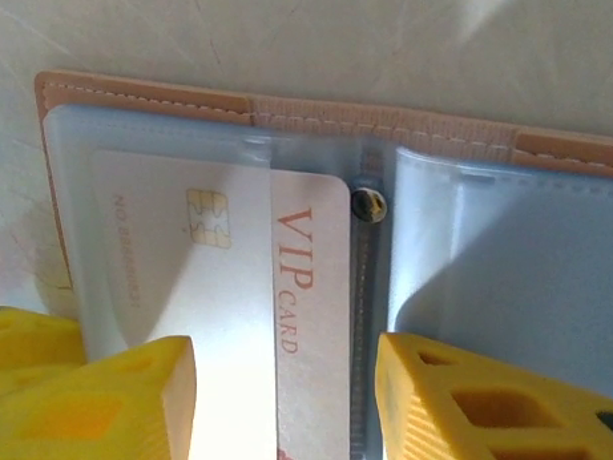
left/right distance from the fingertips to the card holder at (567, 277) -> About 4.2 cm to the right, I think.
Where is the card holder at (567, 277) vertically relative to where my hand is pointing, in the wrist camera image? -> Go 2.3 cm up.
